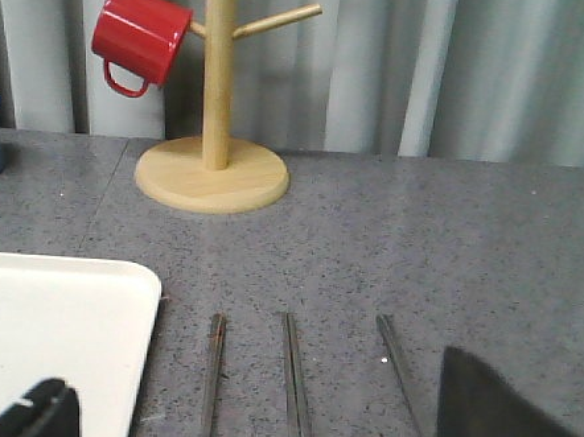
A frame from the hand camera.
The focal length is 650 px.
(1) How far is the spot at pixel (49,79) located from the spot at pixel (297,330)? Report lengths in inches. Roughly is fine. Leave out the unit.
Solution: 16
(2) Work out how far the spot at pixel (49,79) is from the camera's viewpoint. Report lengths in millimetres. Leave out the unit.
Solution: 671
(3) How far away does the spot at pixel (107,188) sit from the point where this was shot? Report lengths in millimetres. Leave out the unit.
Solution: 592
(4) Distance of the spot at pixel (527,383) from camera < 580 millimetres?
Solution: Yes.
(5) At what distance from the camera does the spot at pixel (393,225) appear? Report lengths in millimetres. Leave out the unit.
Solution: 587
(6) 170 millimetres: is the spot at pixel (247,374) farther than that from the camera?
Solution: Yes.
